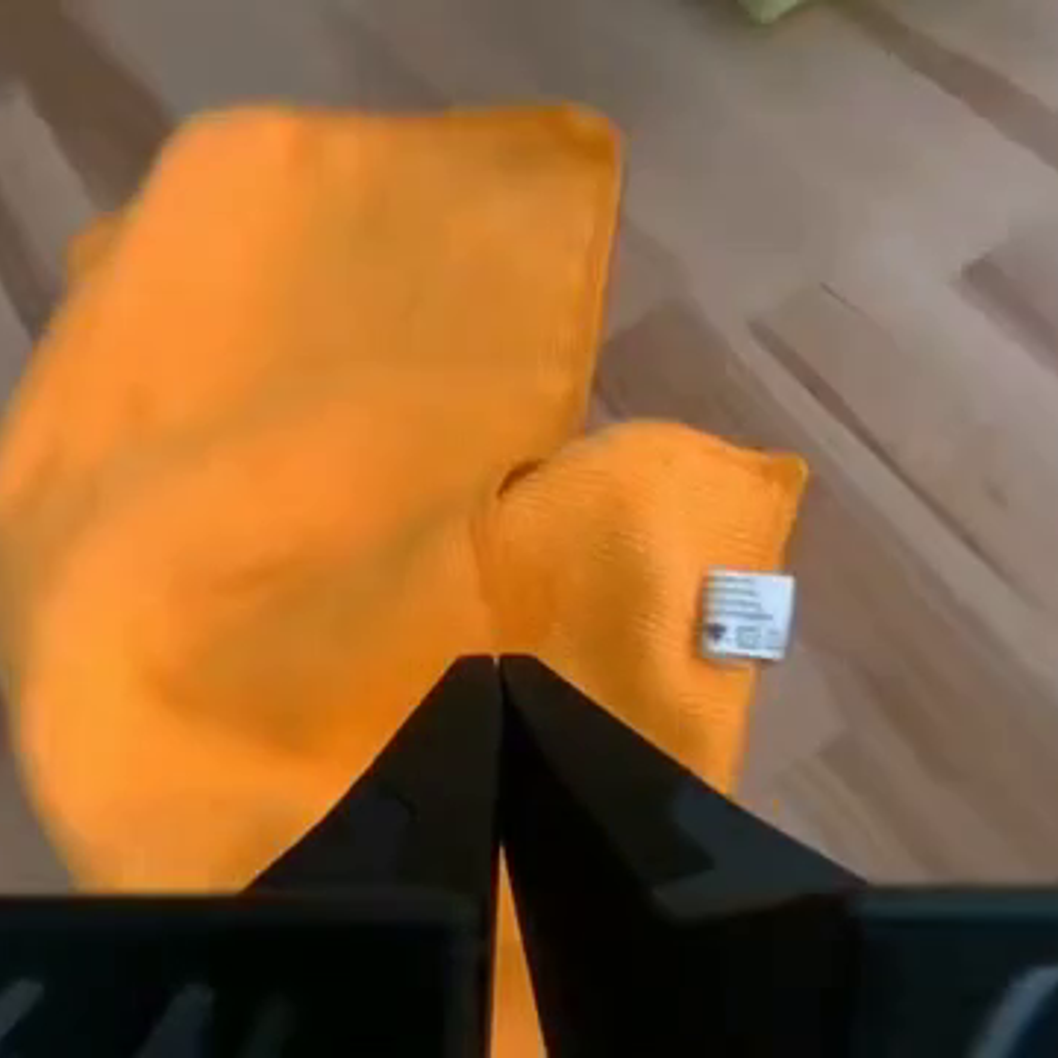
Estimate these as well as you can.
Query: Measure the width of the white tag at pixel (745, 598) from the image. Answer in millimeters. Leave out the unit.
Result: 21
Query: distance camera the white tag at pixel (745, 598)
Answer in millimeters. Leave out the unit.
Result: 227
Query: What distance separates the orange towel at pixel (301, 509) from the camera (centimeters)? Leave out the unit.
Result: 26.4
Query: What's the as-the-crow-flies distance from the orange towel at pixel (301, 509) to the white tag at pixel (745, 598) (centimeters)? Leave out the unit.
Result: 11.8
